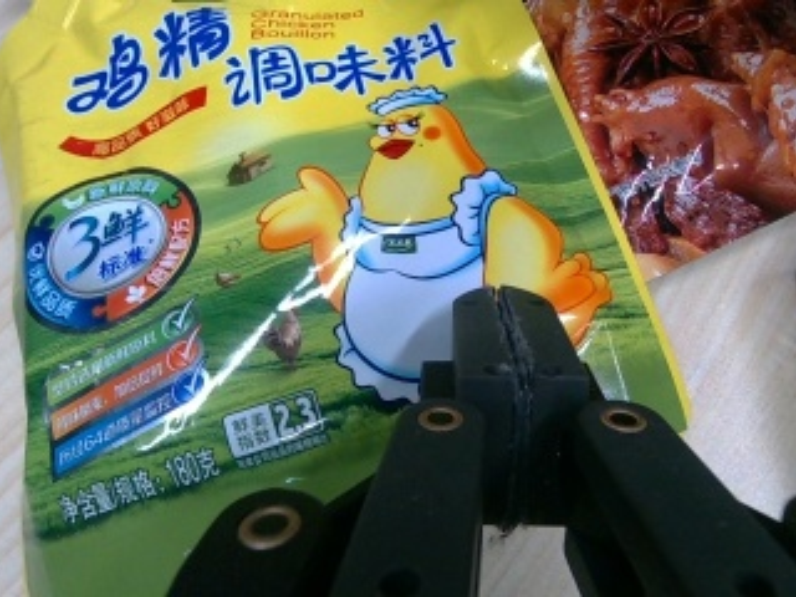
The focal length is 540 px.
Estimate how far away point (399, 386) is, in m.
0.10
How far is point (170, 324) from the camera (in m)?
0.11
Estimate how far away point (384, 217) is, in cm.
11.7
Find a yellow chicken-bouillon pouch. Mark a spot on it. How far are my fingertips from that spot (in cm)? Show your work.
Where the fingertips would meet: pixel (496, 334), depth ≈ 11.4 cm
Yellow chicken-bouillon pouch: pixel (297, 167), depth ≈ 12.3 cm
Forward = object depth - fingertip depth = 12.3 - 11.4 = 0.9 cm
Right of the fingertips ≈ -4.5 cm
Down from the fingertips ≈ -3.7 cm
Straight-line distance = √(forward² + right² + down²) = √(0.9² + (-4.5)² + (-3.7)²) = 5.9 cm
